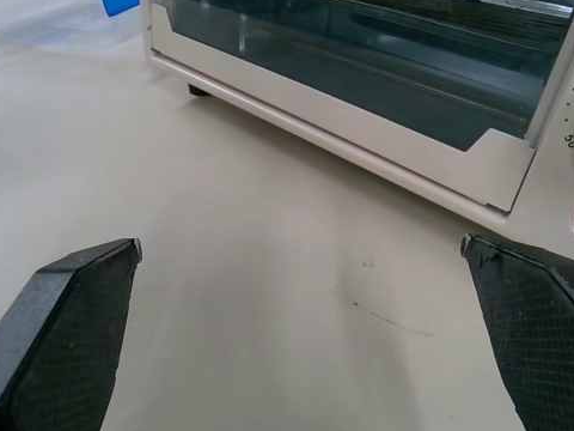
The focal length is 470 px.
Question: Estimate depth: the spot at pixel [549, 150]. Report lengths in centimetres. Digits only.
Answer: 18.0

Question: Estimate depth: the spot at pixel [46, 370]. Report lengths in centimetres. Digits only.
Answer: 6.2

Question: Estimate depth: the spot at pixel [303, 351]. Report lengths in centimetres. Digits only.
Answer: 17.2

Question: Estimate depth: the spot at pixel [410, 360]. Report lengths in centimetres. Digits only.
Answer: 17.2

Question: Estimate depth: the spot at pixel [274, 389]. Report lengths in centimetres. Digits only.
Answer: 15.8

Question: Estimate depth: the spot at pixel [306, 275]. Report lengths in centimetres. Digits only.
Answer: 20.6

